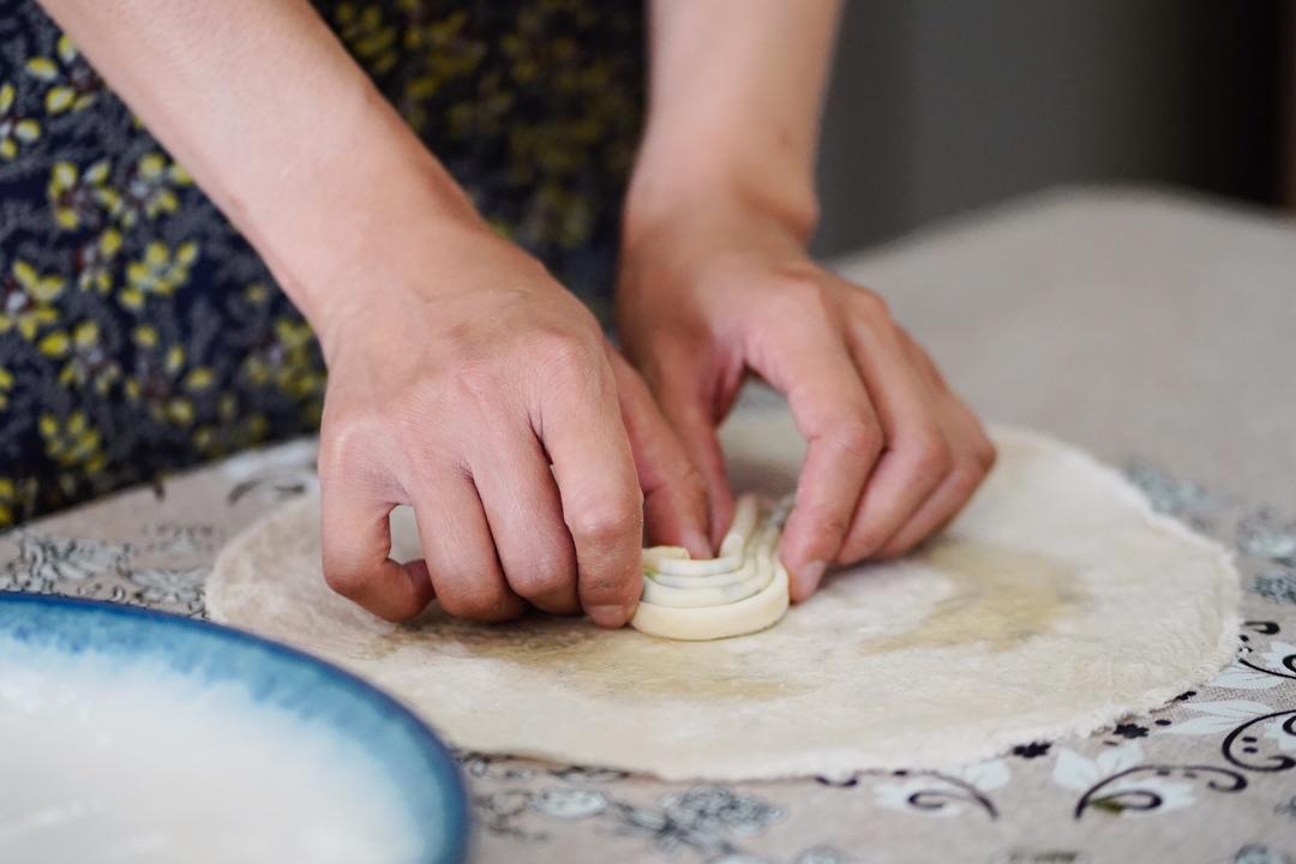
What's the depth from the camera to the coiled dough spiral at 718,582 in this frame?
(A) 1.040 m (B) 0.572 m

(B)

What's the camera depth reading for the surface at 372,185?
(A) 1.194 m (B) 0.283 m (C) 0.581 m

(C)

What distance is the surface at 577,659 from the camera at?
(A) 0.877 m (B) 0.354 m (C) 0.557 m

(C)

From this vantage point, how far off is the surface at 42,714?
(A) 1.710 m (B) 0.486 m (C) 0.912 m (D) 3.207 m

(B)

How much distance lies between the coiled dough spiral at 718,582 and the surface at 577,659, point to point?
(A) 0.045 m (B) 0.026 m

(A)

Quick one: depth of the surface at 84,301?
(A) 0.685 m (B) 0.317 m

(A)

